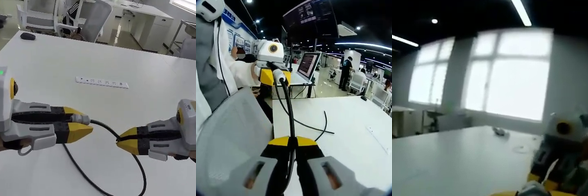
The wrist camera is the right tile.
What's the distance to the spot at <452, 107> from the camera position, in metres?
3.2 m.
What's the distance to the spot at <464, 49> from the camera position, in metres?
3.3 m.
What's the distance to the spot at <530, 44> from the camera position, in metres?
2.6 m.
What's the distance to the spot at <576, 99> from the camera position, in metres?
2.1 m.
What's the distance to the spot at <441, 44> from the camera position, in metres?
3.7 m.
What's the distance to the spot at <507, 110> from the camera position, in metres?
2.7 m.
i need the depth for the spot at <505, 76>
(in metres)
2.7 m.
